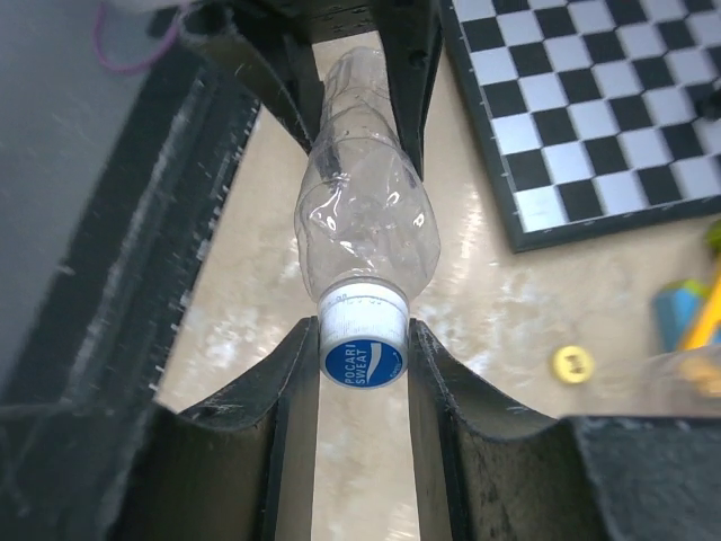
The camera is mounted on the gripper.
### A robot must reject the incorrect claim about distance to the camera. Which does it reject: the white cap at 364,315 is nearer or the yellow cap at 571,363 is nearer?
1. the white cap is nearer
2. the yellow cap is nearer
2

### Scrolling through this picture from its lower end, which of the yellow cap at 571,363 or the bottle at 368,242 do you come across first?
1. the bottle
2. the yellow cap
2

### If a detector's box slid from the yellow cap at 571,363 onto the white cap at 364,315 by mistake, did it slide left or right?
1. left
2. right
1

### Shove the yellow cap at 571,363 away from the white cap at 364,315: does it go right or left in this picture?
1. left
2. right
2

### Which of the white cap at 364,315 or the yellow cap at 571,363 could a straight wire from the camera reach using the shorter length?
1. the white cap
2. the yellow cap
1

